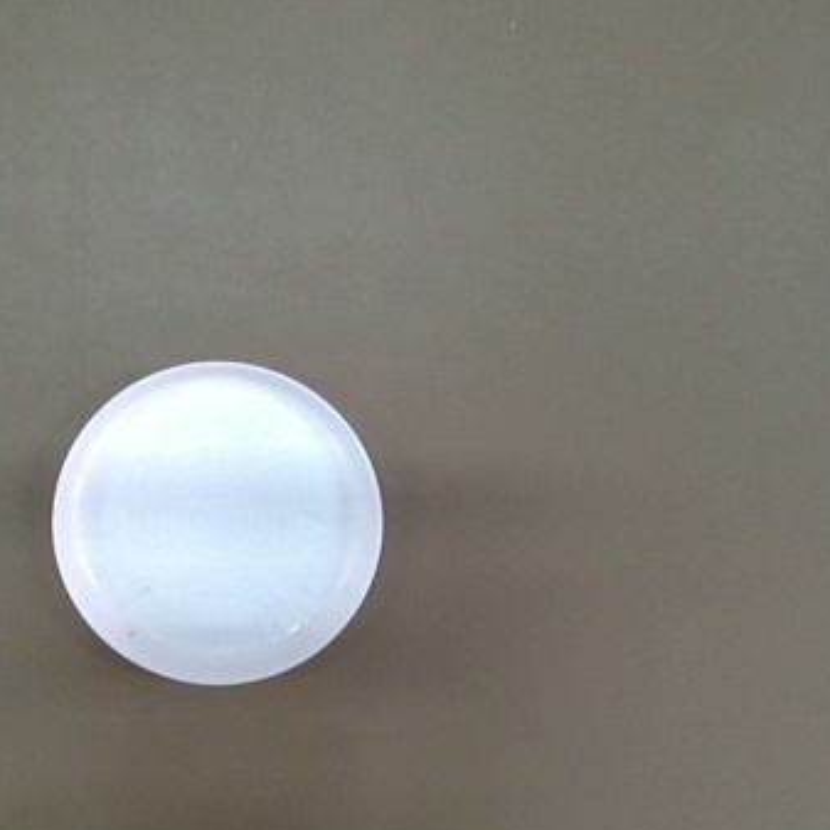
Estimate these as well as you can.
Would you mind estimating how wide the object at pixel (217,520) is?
about 18.5 cm
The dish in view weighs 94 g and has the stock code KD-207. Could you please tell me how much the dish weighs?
The dish weighs 94 g.
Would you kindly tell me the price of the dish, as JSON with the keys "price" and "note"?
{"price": null, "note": "The price can't be told from the photo."}
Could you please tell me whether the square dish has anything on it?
The dish is round, not square, and looks empty.
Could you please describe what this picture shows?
A shiny, whitish round dish that looks empty sits on a plain grey-brown surface, towards the lower left of the view.
